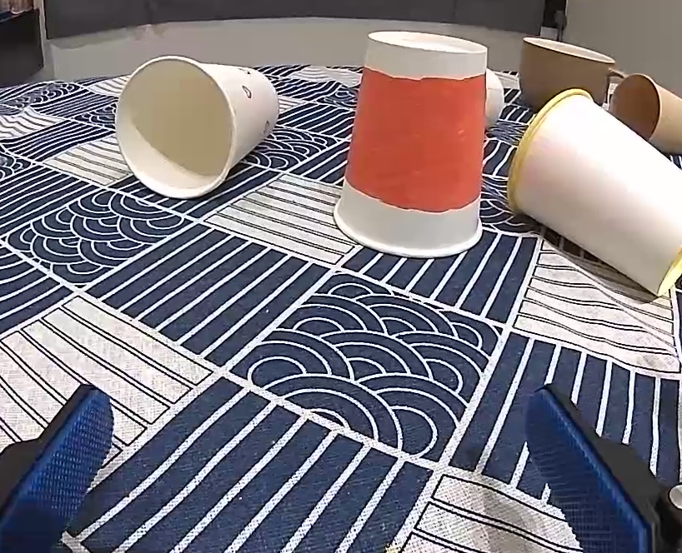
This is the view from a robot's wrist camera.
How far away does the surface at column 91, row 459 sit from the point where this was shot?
About 0.099 m
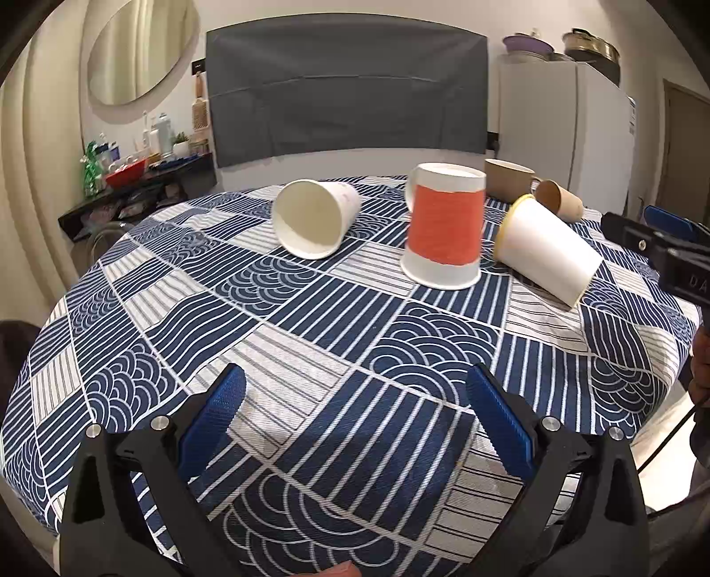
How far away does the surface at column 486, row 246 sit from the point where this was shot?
About 0.277 m
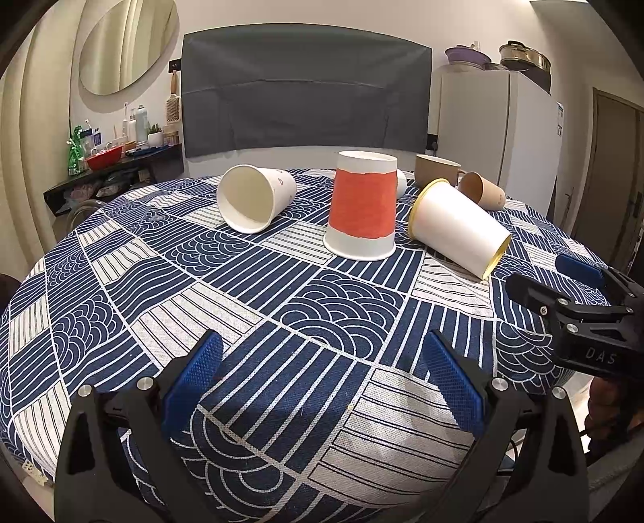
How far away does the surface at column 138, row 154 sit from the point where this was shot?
About 0.705 m
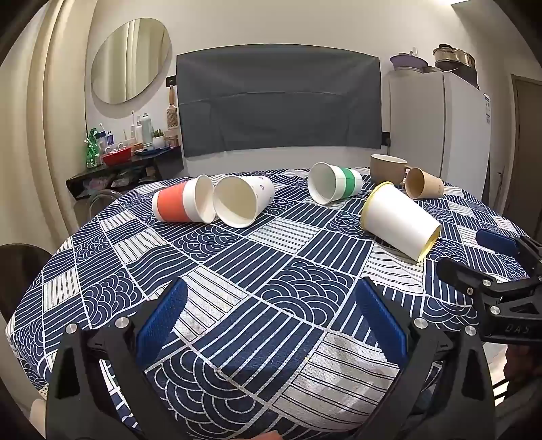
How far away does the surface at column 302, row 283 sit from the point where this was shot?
About 0.192 m
